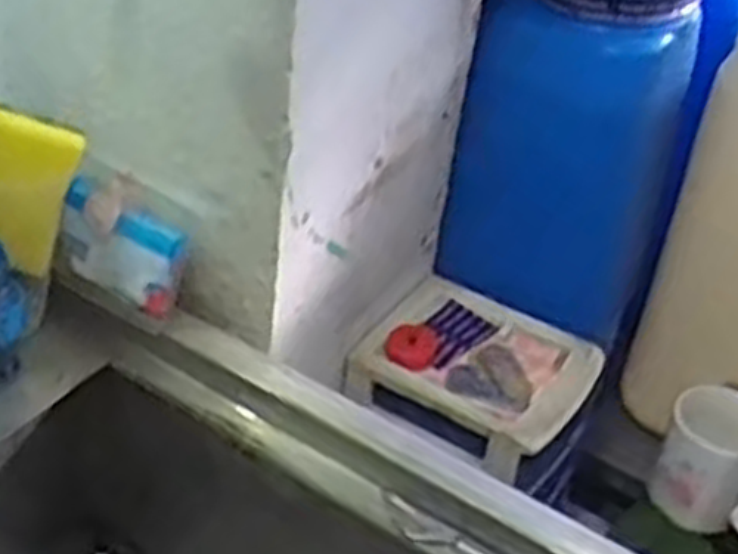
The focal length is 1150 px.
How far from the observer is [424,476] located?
0.696 m

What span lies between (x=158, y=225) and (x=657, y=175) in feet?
1.660

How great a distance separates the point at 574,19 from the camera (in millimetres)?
906

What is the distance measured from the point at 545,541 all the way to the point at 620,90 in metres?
0.444

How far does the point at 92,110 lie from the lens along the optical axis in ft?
2.532

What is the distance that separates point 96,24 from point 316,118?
6.30 inches

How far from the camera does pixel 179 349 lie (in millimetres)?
769

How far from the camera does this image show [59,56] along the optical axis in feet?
2.496

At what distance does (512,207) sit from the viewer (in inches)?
40.84

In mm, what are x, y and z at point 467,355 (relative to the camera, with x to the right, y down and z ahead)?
(79, 63, 947)

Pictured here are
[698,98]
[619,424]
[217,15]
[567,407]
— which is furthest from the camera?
[619,424]

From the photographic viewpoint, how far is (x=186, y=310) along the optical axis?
81.4 centimetres

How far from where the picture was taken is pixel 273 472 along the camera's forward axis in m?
0.732

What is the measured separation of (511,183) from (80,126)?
40.7cm

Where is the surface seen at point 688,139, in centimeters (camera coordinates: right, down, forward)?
(28.2, -12.3, 104.0)

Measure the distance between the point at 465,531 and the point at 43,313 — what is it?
1.072 feet

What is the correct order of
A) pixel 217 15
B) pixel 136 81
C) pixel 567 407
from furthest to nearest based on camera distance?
1. pixel 567 407
2. pixel 136 81
3. pixel 217 15

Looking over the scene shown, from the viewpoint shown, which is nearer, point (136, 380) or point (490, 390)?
point (136, 380)

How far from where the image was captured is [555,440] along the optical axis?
898mm

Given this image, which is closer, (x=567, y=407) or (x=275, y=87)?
(x=275, y=87)

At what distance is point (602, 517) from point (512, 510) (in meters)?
0.422

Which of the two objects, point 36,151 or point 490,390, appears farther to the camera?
point 490,390

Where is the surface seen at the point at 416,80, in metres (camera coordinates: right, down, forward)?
(0.034, -0.142, 0.828)
